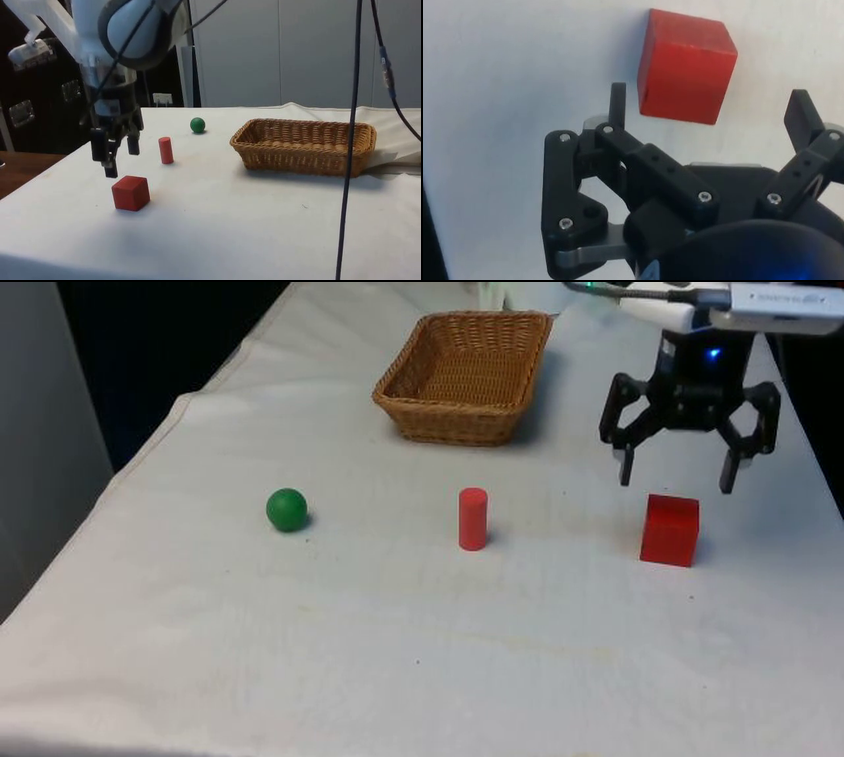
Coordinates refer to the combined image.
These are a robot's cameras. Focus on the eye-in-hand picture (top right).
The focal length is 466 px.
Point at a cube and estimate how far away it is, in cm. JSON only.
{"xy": [686, 66], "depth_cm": 26.7}
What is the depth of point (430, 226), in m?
0.40
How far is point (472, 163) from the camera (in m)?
0.36
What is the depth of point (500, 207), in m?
0.39
